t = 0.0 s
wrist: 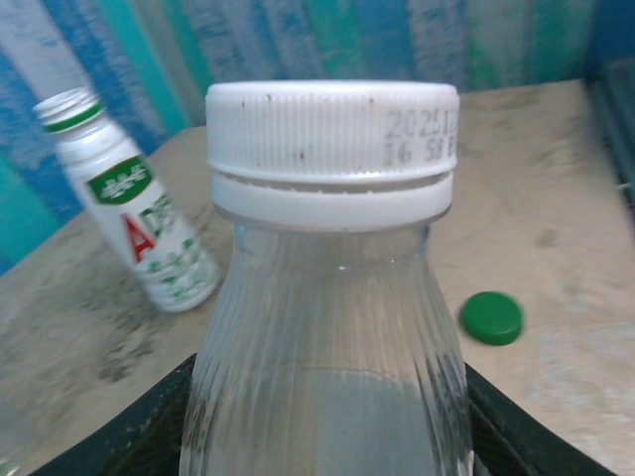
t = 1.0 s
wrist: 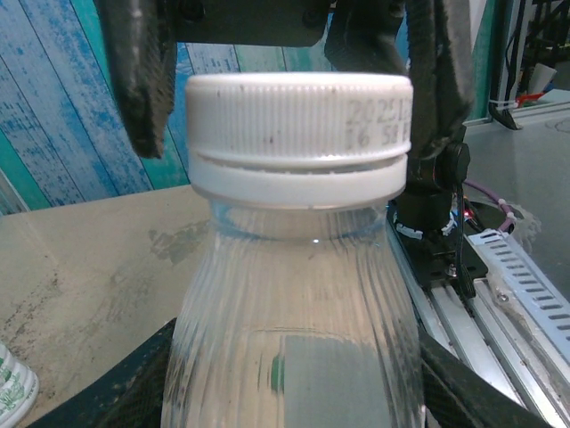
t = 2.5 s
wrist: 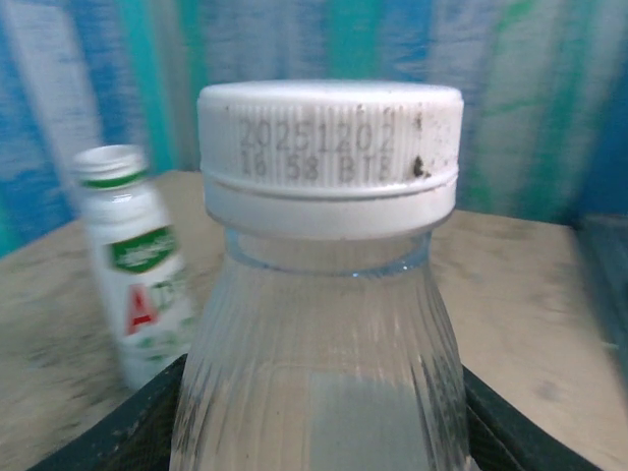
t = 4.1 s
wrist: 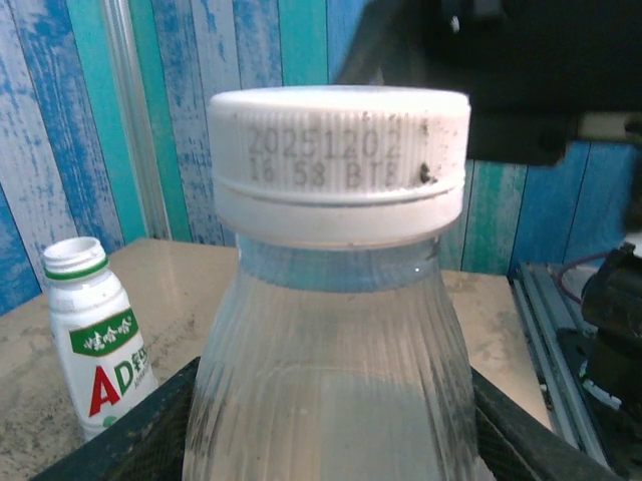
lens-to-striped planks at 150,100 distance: 30.1 inches
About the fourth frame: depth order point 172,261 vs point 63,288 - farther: point 172,261
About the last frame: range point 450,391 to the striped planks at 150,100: 33.2 inches
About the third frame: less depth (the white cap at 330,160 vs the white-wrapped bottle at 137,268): the white cap
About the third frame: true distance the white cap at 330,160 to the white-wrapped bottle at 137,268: 10.0 inches
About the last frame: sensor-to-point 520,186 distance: 24.8 inches
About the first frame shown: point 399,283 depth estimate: 2.5 inches
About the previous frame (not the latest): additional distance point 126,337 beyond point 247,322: 9.1 inches
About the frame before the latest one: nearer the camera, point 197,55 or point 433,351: point 433,351
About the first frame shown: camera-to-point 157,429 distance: 2.6 inches
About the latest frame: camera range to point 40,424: 14.9 inches
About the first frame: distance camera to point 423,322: 2.7 inches
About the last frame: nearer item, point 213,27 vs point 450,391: point 450,391
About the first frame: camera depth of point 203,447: 2.6 inches
